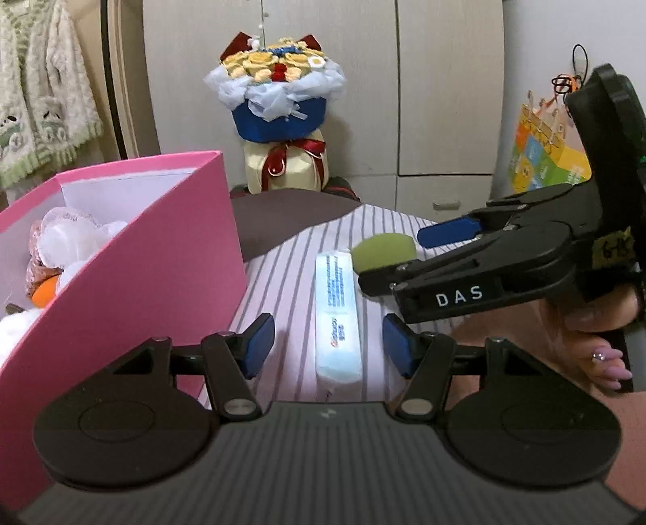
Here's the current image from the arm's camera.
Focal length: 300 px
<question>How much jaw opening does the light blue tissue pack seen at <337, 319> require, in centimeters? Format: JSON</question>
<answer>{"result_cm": 2.1}</answer>
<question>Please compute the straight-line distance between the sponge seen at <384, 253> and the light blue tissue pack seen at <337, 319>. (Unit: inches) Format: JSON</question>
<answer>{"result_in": 3.4}</answer>
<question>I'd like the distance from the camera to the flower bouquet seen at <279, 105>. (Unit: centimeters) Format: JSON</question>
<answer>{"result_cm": 48.7}</answer>
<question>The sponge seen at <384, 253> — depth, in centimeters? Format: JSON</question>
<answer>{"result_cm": 21.6}</answer>
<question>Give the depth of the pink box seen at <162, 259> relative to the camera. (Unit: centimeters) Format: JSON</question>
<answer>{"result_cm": 12.2}</answer>
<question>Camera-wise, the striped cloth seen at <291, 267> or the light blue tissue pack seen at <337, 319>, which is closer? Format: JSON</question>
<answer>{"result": "light blue tissue pack"}</answer>
